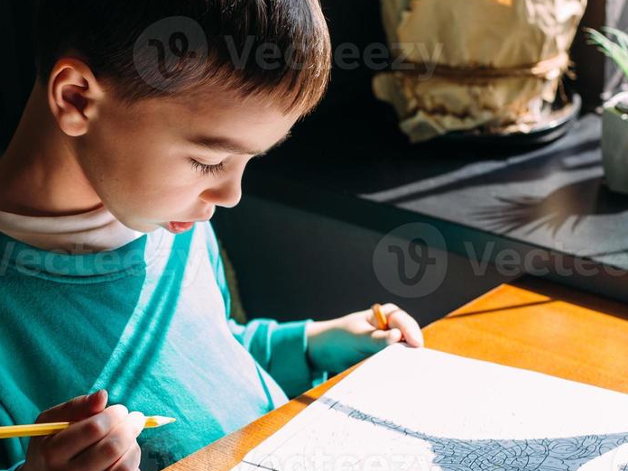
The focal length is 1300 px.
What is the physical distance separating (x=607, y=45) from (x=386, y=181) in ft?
0.91

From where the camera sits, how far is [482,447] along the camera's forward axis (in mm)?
928

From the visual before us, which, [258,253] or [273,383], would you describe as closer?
[273,383]

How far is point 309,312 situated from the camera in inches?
61.6

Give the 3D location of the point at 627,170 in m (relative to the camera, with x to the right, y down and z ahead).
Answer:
(0.32, -0.07, 1.37)

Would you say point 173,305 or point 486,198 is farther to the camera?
point 486,198

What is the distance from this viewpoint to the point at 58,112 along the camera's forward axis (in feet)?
2.98

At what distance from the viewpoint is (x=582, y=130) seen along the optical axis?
159 centimetres

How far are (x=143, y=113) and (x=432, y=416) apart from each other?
12.3 inches

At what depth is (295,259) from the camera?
5.06 ft

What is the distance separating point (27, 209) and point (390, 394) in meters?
0.31

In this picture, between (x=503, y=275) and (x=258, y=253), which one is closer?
(x=503, y=275)

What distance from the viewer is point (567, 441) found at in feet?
3.07

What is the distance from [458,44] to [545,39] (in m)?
0.09

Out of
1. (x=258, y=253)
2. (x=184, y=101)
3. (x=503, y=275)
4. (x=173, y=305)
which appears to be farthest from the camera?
(x=258, y=253)

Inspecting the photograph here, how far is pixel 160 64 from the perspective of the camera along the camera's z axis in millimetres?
870

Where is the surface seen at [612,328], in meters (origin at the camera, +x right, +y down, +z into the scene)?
(0.25, 0.08, 1.13)

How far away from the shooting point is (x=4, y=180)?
970 mm

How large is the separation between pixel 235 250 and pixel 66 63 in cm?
71

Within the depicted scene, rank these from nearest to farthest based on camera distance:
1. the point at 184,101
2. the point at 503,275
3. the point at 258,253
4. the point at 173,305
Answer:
1. the point at 184,101
2. the point at 173,305
3. the point at 503,275
4. the point at 258,253

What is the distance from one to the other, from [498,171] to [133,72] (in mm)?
681

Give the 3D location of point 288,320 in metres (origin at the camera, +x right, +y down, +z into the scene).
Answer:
(-0.03, 0.11, 1.60)

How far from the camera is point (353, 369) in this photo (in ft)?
3.49
